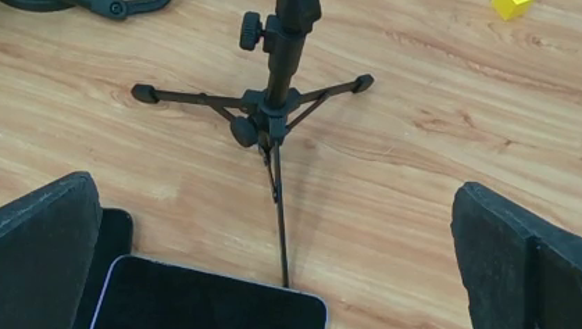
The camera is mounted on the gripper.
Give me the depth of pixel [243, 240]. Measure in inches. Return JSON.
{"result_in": 17.0}
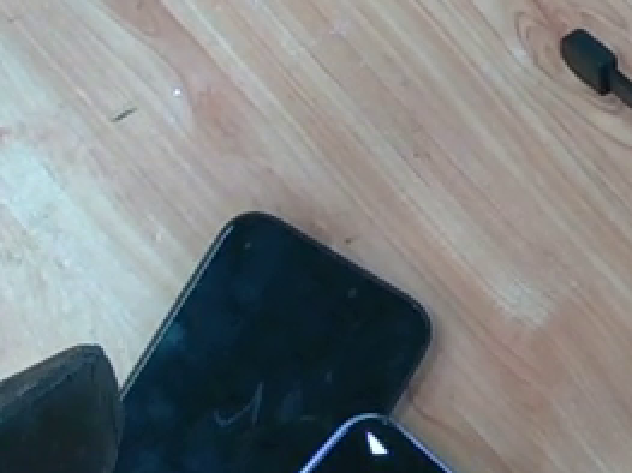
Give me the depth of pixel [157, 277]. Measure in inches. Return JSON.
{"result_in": 12.7}
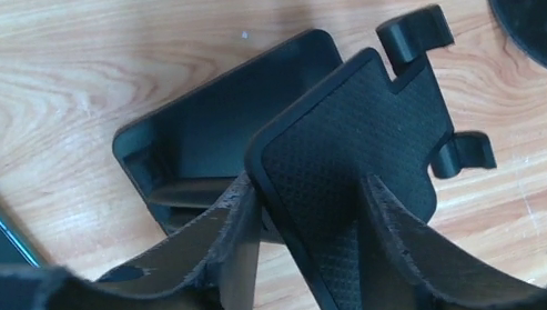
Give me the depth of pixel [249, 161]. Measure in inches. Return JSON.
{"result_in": 5.2}
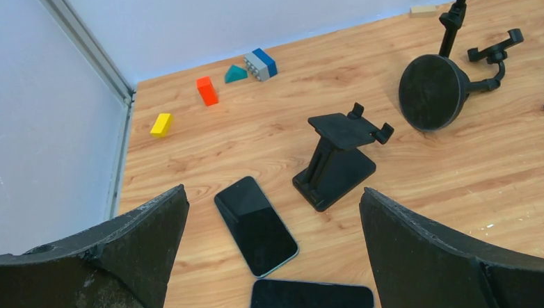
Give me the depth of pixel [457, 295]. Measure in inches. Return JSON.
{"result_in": 2.7}
